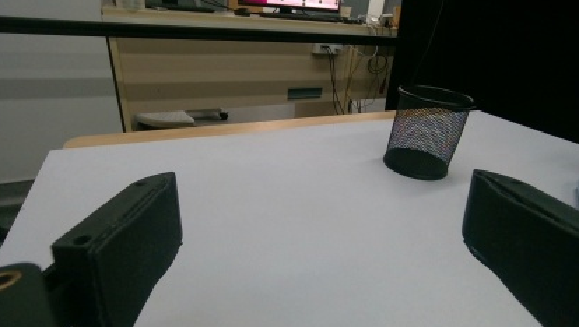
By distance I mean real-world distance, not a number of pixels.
I'm wondering how far point (178, 266) is from point (42, 141). A rough figure will do. Tell me briefly.
133 cm

Tell me the distance from the viewpoint to point (297, 289). A rough figure will do. Tell me briefly.
21 cm, roughly.

For the log: distance between point (11, 220) and point (297, 289)? A rough figure will do. Tell me briefly.
Close to 142 cm.

What depth does the camera see point (466, 260) at? A rough figure will do. Tell me briefly.
25 cm.

Point (11, 220) vs point (193, 277): how much deeper into the scene is the first? A rough figure will do. Tell me briefly.
93 cm farther.

Is point (554, 106) at less than 40 cm from the camera? (yes/no)
No

Which is the far one, point (178, 266) or point (42, 141)? Answer in a sentence.
Point (42, 141) is deeper.

